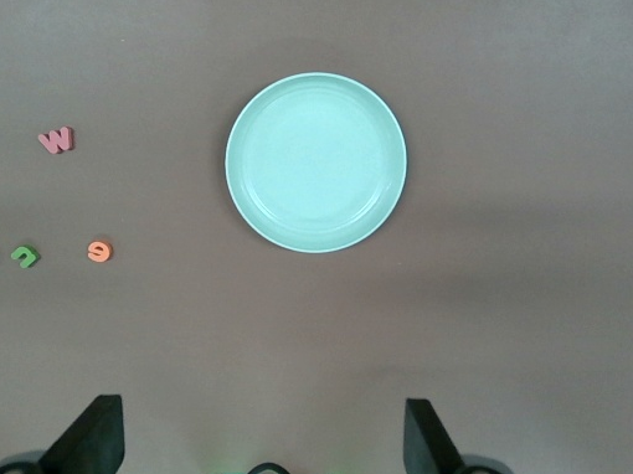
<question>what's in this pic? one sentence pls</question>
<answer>A turquoise plate and three small colored letter pieces sit on a plain grey-brown surface, with dark gripper parts showing along the bottom edge.</answer>
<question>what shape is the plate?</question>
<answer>Round</answer>
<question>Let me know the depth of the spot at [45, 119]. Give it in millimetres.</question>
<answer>522 millimetres</answer>
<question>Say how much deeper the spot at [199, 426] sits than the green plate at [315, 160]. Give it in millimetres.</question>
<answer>108 millimetres</answer>
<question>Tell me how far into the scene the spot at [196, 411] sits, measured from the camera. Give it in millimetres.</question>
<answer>645 millimetres</answer>
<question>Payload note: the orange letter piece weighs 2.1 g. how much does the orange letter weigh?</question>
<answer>2.1 g</answer>
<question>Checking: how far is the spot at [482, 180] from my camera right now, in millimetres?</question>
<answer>562 millimetres</answer>
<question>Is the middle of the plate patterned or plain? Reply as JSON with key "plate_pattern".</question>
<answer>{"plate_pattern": "plain"}</answer>
